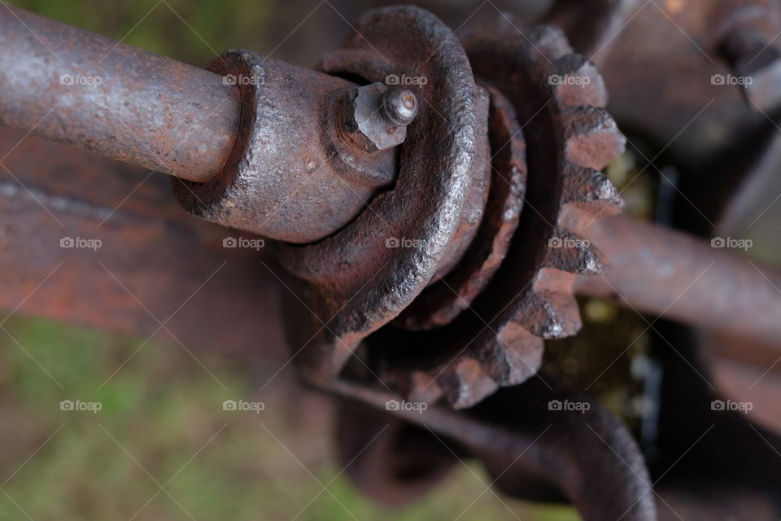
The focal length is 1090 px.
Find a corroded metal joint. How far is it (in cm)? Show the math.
Location: (281, 157)
Opposite edges: (268, 58), (292, 242)
Size in the image = sqrt((292 - 268)^2 + (242 - 58)^2) = 186 px
Actual size: about 4.1 cm
Distance = focal length * actual size / size in the image = 1090 * 4.1 / 186 = 24.0 cm
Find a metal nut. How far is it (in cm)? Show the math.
Location: (377, 116)
Opposite edges: (344, 133), (415, 97)
Size in the image = sqrt((415 - 344)^2 + (133 - 97)^2) = 80 px
Actual size: about 1.7 cm
Distance = focal length * actual size / size in the image = 1090 * 1.7 / 80 = 23.2 cm
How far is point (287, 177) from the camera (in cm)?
23.8
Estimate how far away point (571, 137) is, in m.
0.267
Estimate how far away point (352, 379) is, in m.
0.305
